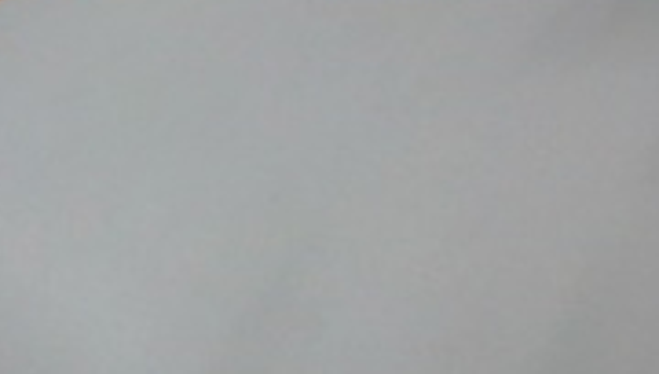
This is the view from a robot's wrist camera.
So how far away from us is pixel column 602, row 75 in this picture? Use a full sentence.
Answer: In this image, the depth of pixel column 602, row 75 is roughly 11.9 in.
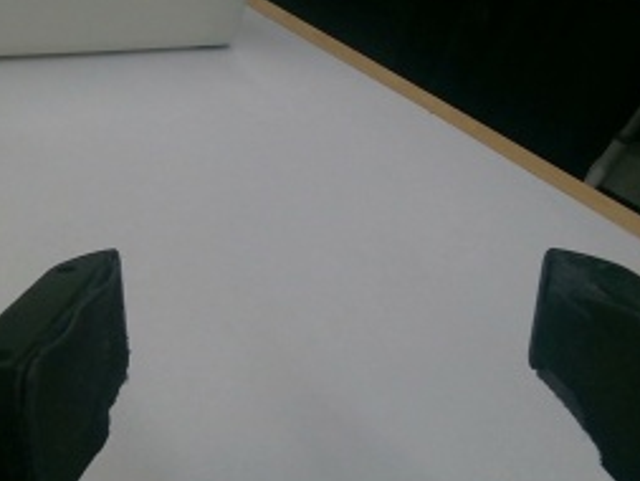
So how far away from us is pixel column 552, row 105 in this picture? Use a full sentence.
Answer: In this image, the depth of pixel column 552, row 105 is roughly 66.7 in.
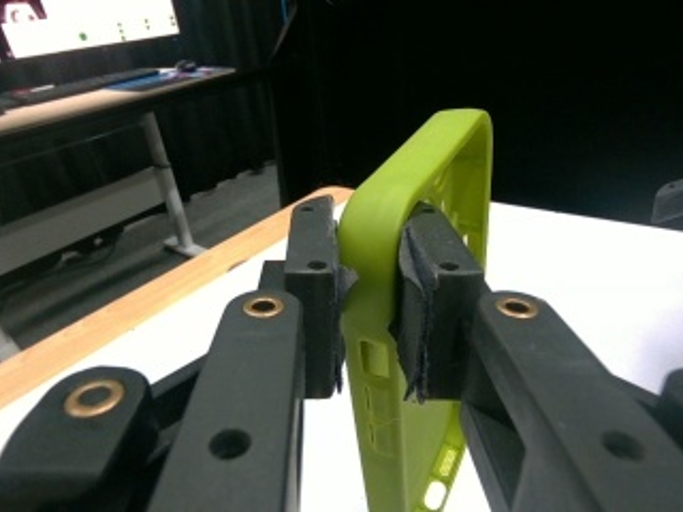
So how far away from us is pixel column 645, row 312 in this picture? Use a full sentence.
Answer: In this image, the depth of pixel column 645, row 312 is roughly 14.8 in.
